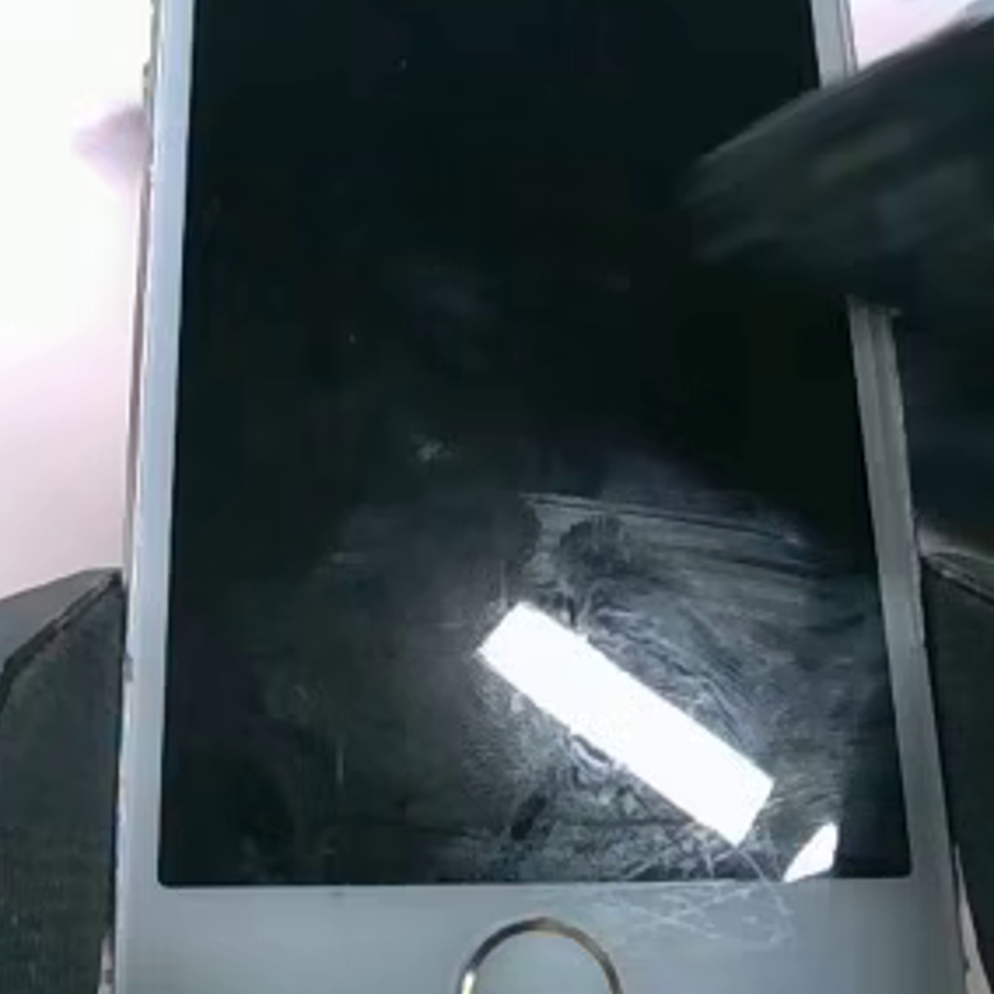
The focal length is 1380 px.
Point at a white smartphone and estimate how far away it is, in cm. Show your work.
Location: (533, 799)
Edges: (138, 423), (897, 423)
Size in pixels = 897 - 138 = 759 px
Actual size ≈ 5.6 cm
Depth = focal length * actual size / size in pixels = 1380 * 5.6 / 759 = 10.2 cm
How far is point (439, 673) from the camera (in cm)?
9.7
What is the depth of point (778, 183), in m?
0.10
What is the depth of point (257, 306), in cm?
10.6
